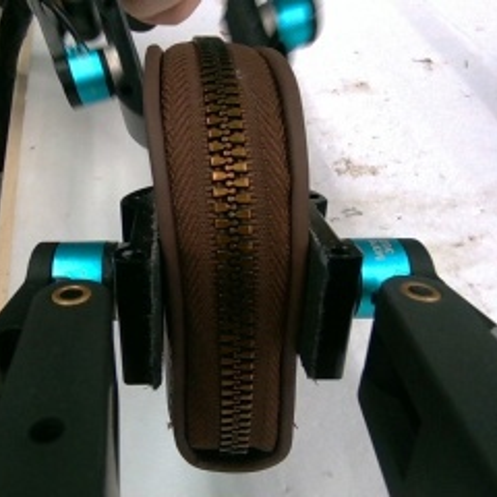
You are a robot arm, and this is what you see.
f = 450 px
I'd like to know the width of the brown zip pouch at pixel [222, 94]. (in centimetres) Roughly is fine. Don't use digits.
Three centimetres

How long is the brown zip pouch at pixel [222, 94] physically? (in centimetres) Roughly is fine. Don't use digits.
Ten centimetres

